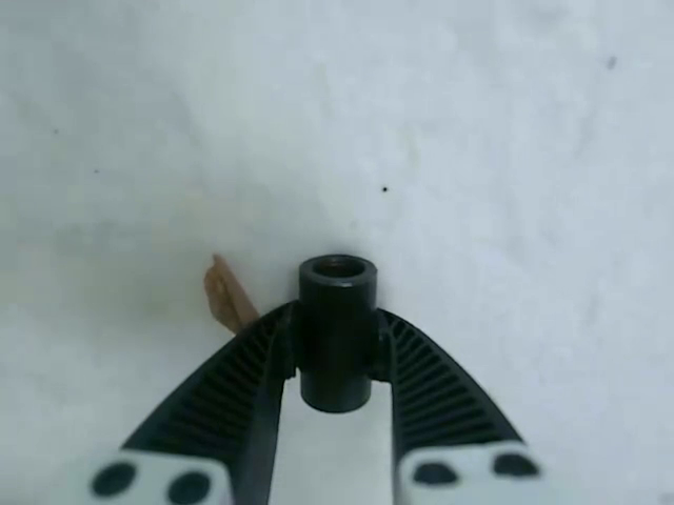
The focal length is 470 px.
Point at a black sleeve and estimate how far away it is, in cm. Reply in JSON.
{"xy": [337, 315], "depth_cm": 10.5}
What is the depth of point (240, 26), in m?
0.094
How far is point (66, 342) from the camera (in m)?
0.124
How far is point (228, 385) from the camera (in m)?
0.096
